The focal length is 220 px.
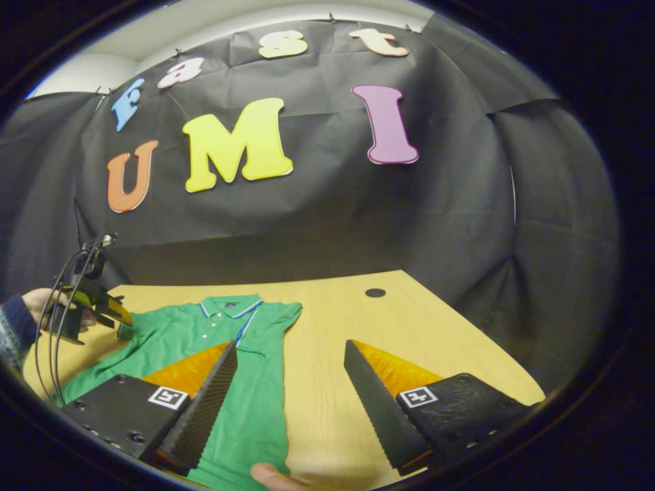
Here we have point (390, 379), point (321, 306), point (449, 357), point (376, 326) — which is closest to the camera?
point (390, 379)

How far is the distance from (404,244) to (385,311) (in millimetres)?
270

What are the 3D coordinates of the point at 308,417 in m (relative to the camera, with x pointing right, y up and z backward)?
(-0.010, -0.244, -0.193)

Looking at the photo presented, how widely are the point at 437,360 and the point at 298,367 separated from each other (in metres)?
0.23

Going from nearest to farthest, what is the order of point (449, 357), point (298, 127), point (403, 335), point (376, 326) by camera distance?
point (449, 357) < point (403, 335) < point (376, 326) < point (298, 127)

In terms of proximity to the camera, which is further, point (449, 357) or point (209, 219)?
point (209, 219)

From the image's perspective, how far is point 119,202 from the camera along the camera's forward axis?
0.55m

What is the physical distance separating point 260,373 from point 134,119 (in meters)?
1.18

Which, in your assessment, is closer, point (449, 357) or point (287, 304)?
point (449, 357)

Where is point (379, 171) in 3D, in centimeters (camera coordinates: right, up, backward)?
(15.0, 23.0, -56.3)

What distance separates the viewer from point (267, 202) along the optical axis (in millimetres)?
581

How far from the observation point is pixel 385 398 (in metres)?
0.07

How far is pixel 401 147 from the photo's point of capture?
21.01 inches

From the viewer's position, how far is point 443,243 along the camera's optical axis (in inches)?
24.03

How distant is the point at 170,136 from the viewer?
1.794 feet

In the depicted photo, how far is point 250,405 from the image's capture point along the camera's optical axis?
0.21 meters

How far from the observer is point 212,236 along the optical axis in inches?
23.32

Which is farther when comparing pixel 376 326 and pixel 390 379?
pixel 376 326

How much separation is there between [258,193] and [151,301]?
51.2 centimetres

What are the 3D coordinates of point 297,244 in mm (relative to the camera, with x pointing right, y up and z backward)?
(-84, 3, -619)

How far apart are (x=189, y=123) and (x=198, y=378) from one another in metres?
0.85

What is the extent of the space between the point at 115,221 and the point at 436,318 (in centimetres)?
110.2

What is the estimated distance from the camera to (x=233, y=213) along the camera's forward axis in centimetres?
58.4
